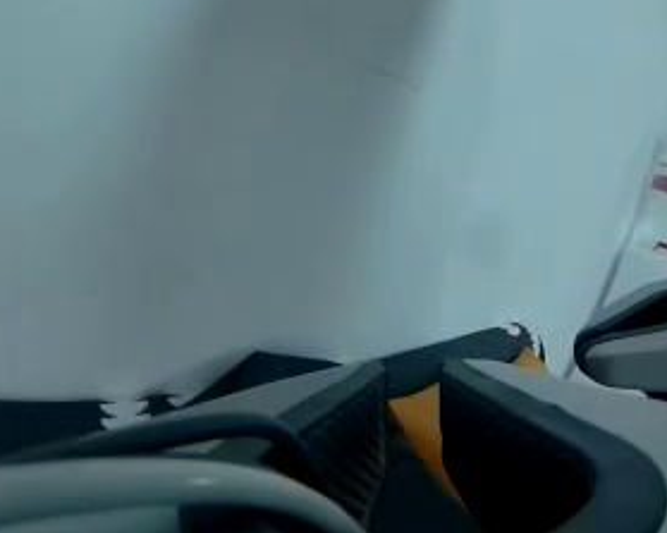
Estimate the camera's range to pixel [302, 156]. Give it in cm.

33.3 cm

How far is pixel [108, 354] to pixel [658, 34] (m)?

1.380 m

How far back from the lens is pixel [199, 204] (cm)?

30.8 cm

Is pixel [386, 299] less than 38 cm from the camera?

nope

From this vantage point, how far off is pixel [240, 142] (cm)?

29.9 cm

